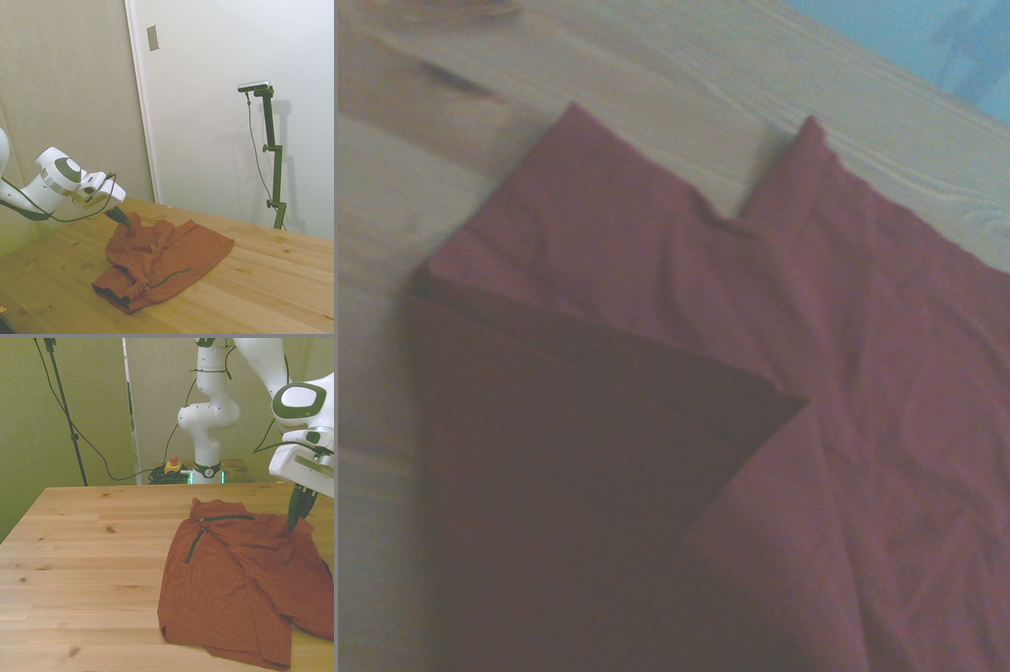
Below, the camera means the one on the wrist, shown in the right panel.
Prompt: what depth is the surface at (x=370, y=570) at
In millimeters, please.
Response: about 215 millimeters

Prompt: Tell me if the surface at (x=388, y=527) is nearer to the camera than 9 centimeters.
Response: no

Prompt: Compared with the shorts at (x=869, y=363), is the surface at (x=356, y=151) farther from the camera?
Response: no

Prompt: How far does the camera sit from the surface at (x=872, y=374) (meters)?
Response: about 0.339 meters

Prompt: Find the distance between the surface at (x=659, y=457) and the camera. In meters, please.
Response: about 0.267 meters

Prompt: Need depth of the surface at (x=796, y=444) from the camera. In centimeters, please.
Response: about 29.9 centimeters

